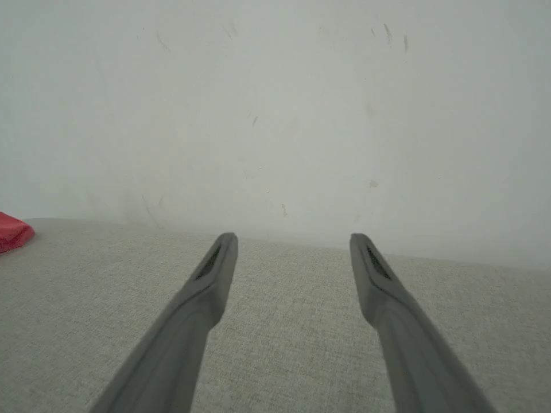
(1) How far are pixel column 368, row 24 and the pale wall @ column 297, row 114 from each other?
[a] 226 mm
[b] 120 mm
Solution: b
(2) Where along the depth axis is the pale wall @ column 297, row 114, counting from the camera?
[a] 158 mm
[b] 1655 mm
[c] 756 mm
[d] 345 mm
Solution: d
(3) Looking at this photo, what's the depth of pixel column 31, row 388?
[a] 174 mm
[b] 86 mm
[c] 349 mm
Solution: a
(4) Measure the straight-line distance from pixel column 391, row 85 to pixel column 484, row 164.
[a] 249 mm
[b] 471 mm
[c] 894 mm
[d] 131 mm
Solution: d
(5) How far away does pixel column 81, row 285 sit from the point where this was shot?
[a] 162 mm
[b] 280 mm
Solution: b
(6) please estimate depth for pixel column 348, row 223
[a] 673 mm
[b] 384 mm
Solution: b
